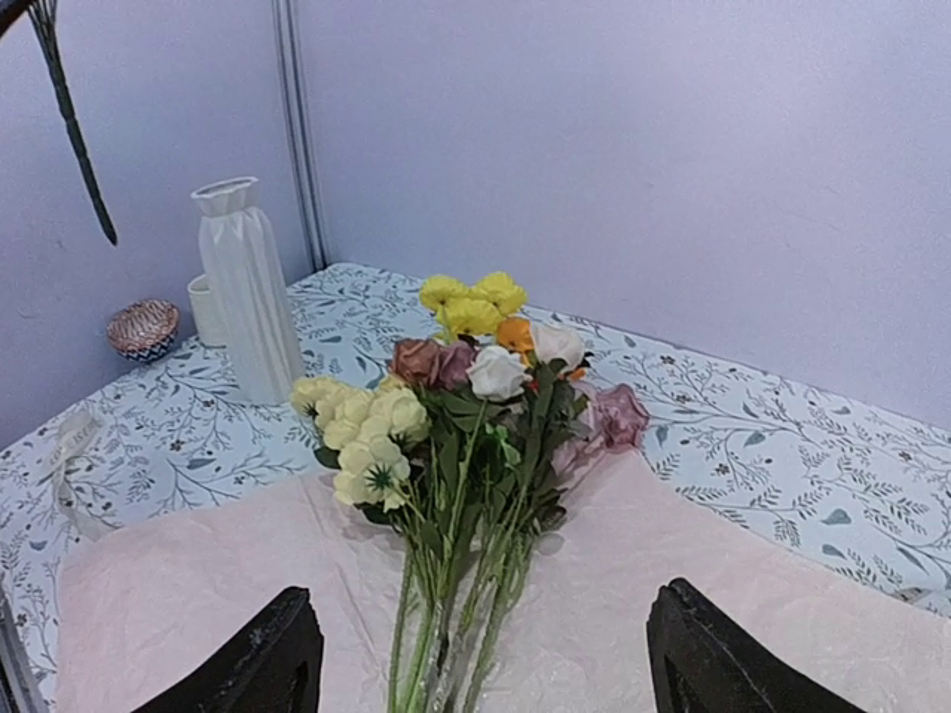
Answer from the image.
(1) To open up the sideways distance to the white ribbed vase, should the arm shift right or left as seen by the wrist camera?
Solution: Right.
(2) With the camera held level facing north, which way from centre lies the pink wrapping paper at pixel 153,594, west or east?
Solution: West.
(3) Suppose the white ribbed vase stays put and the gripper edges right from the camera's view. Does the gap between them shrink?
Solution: No.
